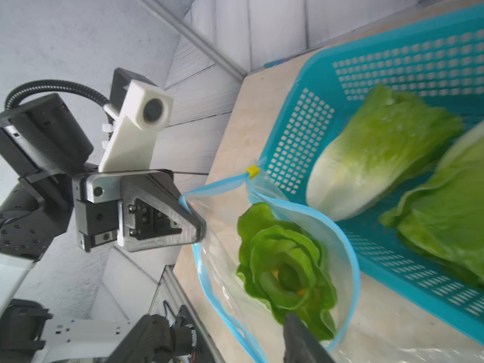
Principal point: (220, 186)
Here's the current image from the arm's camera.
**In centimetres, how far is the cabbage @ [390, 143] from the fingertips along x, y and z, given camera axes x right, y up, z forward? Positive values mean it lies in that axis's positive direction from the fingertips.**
(19.0, 10.7, 14.0)

